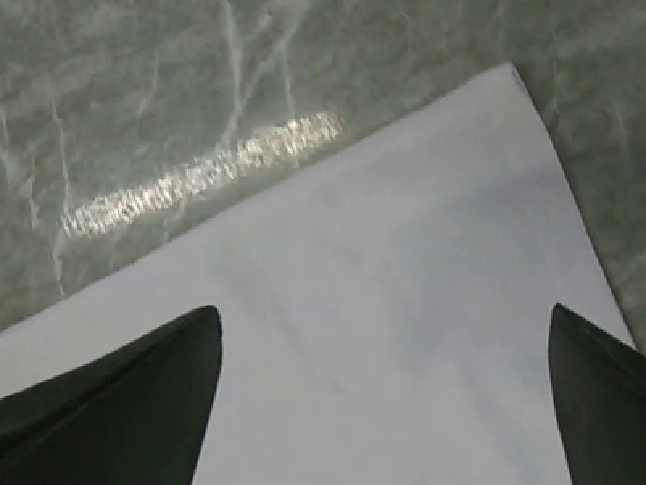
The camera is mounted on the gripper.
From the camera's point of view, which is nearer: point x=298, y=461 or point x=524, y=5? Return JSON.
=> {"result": "point x=524, y=5"}
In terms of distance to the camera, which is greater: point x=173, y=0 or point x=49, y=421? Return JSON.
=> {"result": "point x=173, y=0"}
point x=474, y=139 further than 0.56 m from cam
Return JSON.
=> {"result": false}
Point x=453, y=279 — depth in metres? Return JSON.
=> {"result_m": 0.243}
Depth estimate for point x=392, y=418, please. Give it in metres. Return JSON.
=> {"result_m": 0.261}
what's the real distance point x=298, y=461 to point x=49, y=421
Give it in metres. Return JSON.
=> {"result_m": 0.204}
